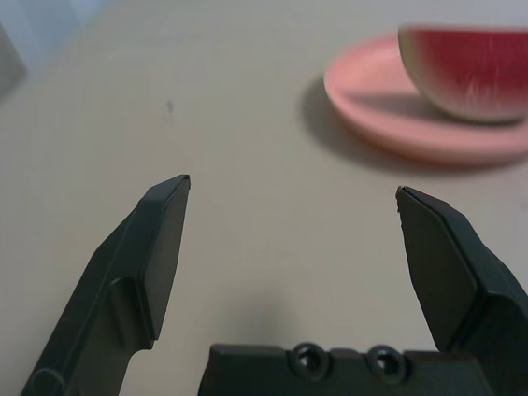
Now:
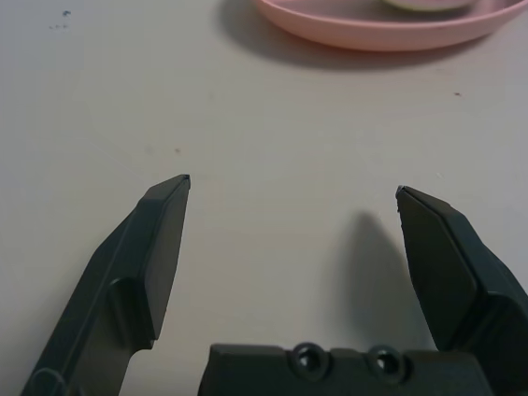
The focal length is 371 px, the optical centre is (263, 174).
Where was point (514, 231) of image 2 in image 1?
out of view
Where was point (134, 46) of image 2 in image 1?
[225, 143]
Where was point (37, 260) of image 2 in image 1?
[181, 347]
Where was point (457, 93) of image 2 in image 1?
[517, 203]
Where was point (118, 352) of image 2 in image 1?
on the gripper
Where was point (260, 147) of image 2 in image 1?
[349, 250]
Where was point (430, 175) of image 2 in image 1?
hidden
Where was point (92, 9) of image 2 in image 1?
[183, 104]
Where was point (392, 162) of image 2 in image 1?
hidden
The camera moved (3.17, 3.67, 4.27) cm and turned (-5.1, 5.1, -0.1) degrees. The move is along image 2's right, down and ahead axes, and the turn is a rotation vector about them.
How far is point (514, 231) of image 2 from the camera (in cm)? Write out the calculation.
Same point in image 1: out of view, so can't triangulate
Estimated depth ≈ 12.7 cm
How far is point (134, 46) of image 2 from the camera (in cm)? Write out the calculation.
Same point in image 1: (225, 143)
Lens distortion: small
Without the rotation = (225, 143) rotated by (5.1, -5.1, 0.1) degrees = (191, 109)
Parallax in y = 109 − 46 = 63 px
Pixels from centre = 109 − 174 = -65 px
Depth = (focal length × move down − pixels from centre × move ahead) / parallax = (371 × 3.67 − (-65) × 4.27) / 63 = (1361.57 − (-277.55)) / 63 = 1639.12 / 63 = 26.0 cm
